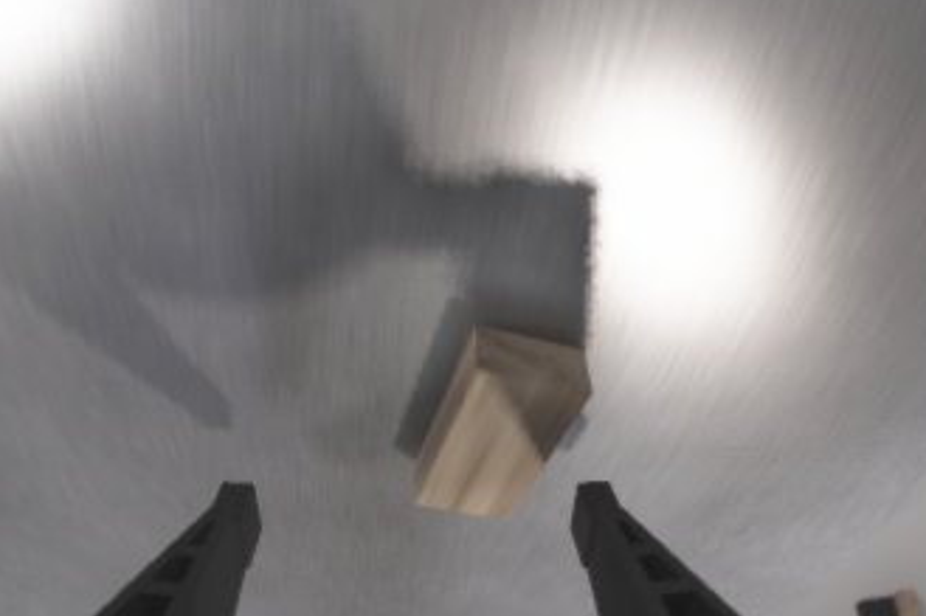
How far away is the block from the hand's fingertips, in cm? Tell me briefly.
approx 3.6 centimeters
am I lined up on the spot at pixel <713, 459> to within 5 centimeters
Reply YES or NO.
NO.
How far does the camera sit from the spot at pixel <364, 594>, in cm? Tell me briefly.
23.5 centimeters from the camera.
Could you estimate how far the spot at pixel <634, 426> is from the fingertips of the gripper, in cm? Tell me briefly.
Close to 6.1 centimeters.
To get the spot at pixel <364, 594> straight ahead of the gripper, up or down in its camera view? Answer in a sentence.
It's down.
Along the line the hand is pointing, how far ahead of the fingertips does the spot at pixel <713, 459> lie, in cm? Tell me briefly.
1.4 centimeters ahead.
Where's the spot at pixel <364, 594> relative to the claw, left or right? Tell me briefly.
Left for the spot at pixel <364, 594>.
